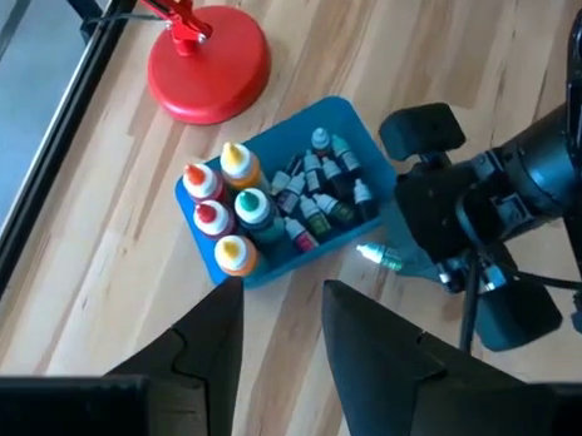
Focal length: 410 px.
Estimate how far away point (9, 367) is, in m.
0.460
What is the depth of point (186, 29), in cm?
42.6
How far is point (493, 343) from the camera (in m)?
0.267
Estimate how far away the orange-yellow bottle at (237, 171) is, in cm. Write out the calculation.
Real size ≈ 3.3 cm
Endpoints: (224, 177), (258, 163)
Apparent size = √((258 − 224)² + (177 − 163)²) = 37 px
Distance = focal length × real size / apparent size = 410 × 3.3 / 37 = 36.6 cm
